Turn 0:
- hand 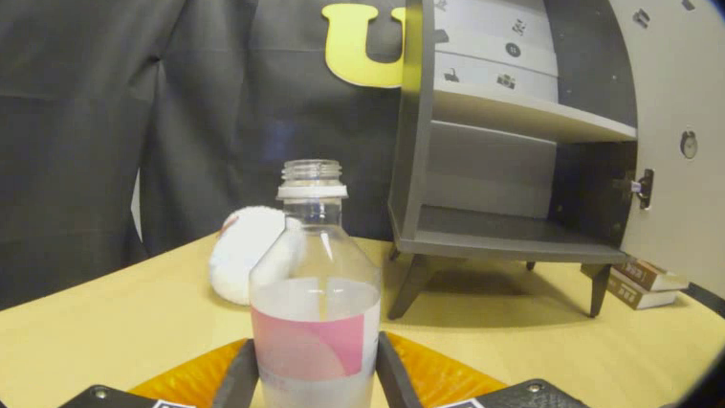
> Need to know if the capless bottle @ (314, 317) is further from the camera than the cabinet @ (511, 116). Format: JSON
{"answer": false}
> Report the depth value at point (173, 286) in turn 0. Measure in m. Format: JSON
{"answer_m": 0.404}
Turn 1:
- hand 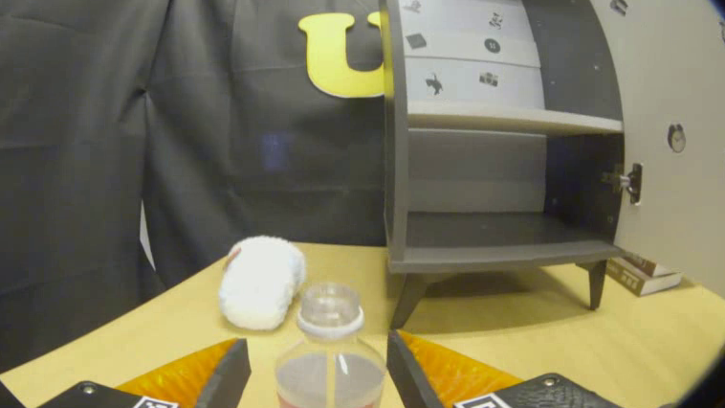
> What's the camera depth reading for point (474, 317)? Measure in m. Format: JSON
{"answer_m": 0.460}
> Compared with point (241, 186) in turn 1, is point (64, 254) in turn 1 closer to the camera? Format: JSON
{"answer": true}
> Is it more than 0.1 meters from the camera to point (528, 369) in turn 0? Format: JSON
{"answer": true}
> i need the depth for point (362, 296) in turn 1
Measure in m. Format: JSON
{"answer_m": 0.573}
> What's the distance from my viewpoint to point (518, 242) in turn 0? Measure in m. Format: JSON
{"answer_m": 0.389}
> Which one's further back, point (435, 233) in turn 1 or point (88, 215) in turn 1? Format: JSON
{"answer": "point (88, 215) in turn 1"}
